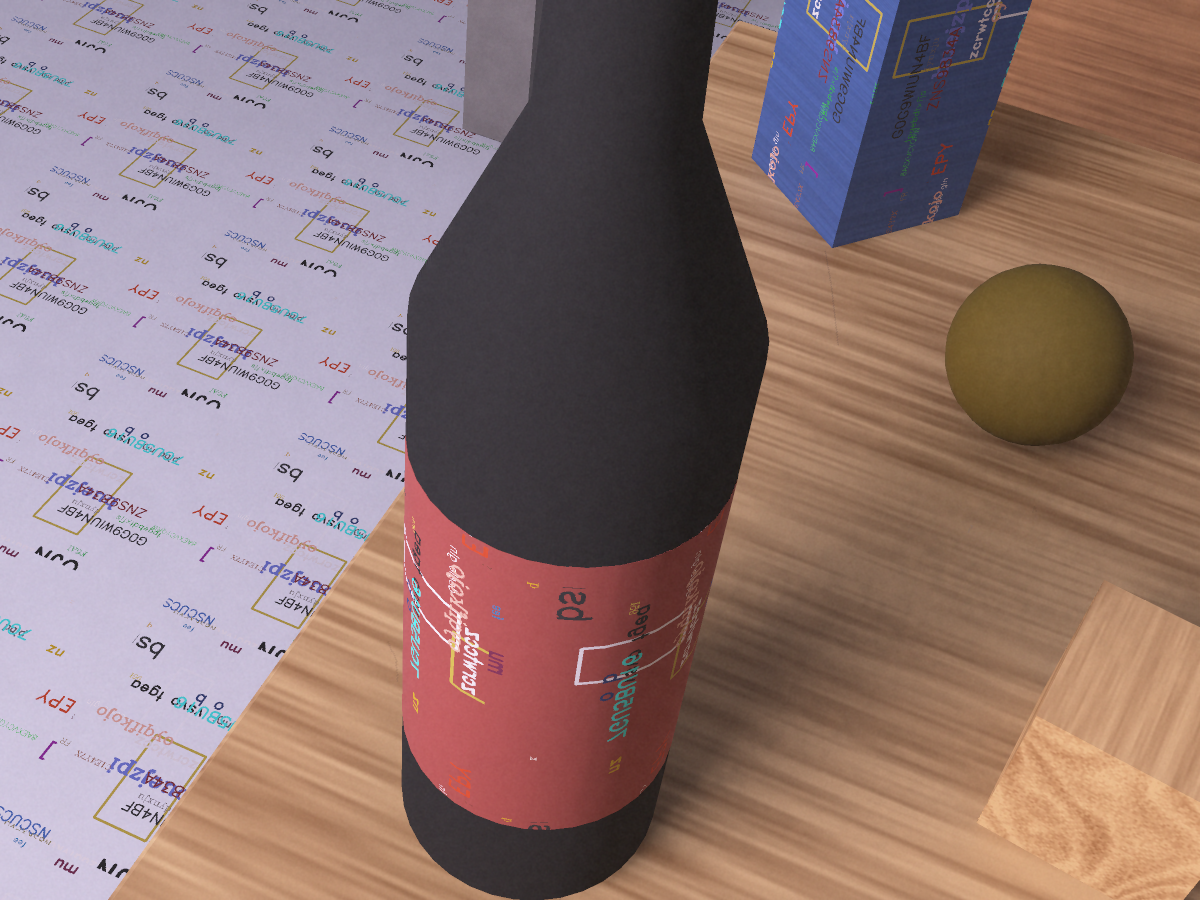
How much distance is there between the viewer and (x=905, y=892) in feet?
1.44

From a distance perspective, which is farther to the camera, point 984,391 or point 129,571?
point 129,571

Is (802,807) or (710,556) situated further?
(802,807)

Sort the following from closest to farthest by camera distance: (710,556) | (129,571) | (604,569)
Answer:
1. (604,569)
2. (710,556)
3. (129,571)

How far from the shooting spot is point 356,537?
4.324ft

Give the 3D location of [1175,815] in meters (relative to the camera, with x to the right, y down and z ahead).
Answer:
(0.156, 0.099, 0.410)

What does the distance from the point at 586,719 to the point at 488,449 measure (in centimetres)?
9.1

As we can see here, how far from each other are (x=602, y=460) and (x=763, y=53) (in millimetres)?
496

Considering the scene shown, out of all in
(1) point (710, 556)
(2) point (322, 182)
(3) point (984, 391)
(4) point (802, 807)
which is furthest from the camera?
(2) point (322, 182)

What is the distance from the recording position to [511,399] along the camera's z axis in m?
0.29

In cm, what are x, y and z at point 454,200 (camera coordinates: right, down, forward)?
(-15.9, -27.2, 165.3)

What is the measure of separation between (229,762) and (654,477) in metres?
0.21

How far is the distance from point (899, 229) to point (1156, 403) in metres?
0.13

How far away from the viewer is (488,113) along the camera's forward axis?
1709 mm

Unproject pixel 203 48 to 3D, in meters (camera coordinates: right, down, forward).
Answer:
(-0.472, -0.478, 1.802)

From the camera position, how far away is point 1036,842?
0.45 metres

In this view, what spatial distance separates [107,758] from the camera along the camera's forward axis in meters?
1.15

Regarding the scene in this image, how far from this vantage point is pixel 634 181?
27.1cm

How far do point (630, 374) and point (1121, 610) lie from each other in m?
0.23

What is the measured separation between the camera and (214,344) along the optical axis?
1463 mm

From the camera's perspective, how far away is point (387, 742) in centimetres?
45.6

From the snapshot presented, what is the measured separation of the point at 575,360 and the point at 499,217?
0.099 feet

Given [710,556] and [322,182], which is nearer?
[710,556]
